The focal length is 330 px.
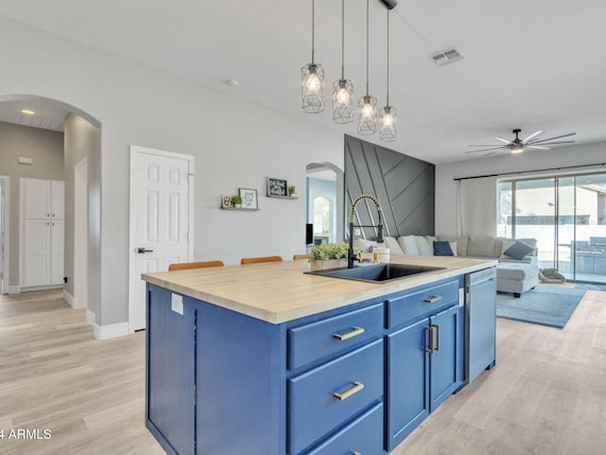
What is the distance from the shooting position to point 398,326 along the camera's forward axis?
1543 mm

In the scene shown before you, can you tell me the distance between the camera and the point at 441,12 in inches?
101

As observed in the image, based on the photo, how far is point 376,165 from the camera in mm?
6689

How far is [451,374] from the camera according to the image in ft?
6.63

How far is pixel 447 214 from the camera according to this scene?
8415mm

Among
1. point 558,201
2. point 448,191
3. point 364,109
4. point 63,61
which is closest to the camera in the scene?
point 364,109

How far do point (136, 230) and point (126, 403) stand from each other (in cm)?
188

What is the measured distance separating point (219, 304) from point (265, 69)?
3148 mm

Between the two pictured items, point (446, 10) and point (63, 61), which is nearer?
point (446, 10)

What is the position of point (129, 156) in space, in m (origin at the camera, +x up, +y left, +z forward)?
(0.74, 1.81, 3.49)

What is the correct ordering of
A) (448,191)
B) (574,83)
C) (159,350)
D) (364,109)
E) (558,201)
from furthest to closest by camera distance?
(448,191) > (558,201) > (574,83) > (364,109) > (159,350)

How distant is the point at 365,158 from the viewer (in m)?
6.44

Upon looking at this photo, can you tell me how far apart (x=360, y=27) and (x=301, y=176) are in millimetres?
2606

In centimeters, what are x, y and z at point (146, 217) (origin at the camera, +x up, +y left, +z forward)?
(10, 169, 361)

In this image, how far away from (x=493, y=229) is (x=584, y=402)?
615 cm

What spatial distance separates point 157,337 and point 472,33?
3385 millimetres

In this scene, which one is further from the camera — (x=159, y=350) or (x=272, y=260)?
(x=272, y=260)

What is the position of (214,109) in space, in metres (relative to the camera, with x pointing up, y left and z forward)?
(1.48, 1.11, 4.15)

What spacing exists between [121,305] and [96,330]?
12.9 inches

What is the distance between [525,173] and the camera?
709 centimetres

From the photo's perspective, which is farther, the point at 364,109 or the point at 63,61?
the point at 63,61

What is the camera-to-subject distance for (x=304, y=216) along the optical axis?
17.0ft

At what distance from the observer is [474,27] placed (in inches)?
108
